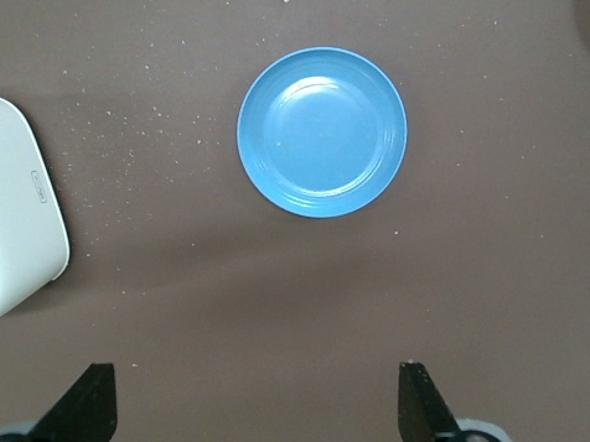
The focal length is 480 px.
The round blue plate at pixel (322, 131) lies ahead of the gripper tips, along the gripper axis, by 42.0 cm.
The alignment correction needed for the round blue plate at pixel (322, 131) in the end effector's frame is 5.0 cm right and 9.8 cm up.
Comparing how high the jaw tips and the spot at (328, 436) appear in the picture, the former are higher.
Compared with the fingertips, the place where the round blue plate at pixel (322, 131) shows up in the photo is higher.
